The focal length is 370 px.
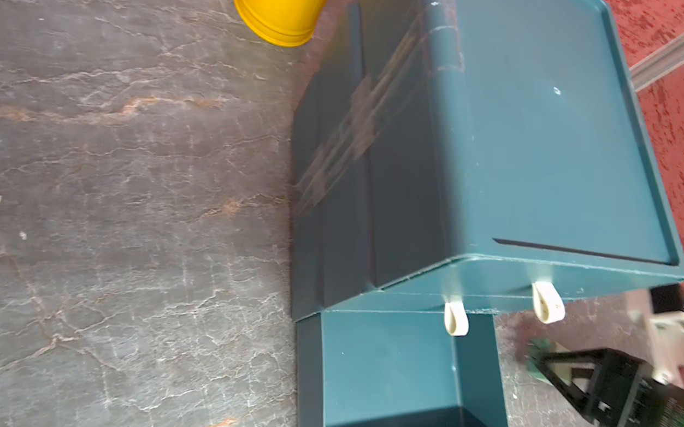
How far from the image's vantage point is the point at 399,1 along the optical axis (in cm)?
21.3

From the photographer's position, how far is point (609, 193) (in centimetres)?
21.0

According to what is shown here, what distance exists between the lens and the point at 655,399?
29.0 centimetres

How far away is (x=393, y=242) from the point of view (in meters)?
0.188

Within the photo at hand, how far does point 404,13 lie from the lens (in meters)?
0.209

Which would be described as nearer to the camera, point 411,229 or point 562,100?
point 411,229

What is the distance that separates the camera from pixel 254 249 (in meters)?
0.338

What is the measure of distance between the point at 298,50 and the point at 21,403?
1.259 ft

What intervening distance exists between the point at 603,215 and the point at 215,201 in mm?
295

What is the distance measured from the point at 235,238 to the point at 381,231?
17.7cm

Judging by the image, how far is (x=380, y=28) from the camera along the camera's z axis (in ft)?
0.767

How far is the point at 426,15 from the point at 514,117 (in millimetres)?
65

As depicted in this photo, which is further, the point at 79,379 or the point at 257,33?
the point at 257,33

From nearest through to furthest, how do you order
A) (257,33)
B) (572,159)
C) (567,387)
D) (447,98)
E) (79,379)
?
(447,98), (572,159), (79,379), (567,387), (257,33)

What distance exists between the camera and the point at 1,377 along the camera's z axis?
24.1 cm

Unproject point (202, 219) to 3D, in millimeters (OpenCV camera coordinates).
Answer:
(-120, 7, 328)

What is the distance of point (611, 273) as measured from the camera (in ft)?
0.607

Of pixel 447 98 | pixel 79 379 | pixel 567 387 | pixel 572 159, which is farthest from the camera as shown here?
pixel 567 387

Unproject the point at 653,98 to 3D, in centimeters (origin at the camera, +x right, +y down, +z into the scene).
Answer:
(62.9, -21.5, 72.8)

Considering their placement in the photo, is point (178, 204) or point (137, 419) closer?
point (137, 419)

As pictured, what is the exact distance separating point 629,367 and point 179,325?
38.5 centimetres

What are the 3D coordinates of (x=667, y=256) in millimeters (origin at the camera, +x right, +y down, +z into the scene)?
(203, 25, 217)

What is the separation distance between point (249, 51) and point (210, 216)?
181 mm
